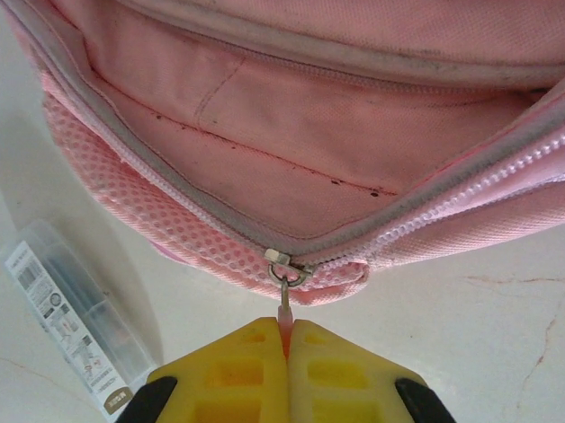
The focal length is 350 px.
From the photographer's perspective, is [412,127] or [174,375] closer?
[174,375]

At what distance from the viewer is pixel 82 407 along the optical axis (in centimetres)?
22.5

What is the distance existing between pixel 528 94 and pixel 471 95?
0.059 ft

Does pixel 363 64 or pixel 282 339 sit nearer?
pixel 282 339

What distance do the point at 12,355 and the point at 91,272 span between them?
3.88 inches

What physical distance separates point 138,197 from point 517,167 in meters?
0.109

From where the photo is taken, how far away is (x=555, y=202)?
103 mm

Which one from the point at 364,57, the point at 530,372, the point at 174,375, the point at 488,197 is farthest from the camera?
the point at 530,372

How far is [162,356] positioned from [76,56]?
161 mm

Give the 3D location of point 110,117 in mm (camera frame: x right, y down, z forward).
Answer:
(-57, -31, 115)

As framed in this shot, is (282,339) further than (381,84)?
No

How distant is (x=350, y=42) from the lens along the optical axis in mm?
115

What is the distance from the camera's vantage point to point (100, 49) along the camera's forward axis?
5.08 inches

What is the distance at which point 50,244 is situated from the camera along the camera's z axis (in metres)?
0.206

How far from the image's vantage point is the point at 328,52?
0.386 feet

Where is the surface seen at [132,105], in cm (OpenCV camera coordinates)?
(-5.4, -3.9, 12.8)

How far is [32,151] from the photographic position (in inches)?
8.56

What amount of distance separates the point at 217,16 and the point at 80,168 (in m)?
0.070

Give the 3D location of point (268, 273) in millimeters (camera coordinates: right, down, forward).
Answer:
(-4, 20, 111)

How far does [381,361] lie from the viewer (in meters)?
0.070

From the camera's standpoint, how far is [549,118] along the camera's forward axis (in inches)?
3.08

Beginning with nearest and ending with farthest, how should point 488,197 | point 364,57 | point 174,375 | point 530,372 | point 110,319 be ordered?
point 174,375
point 488,197
point 364,57
point 530,372
point 110,319
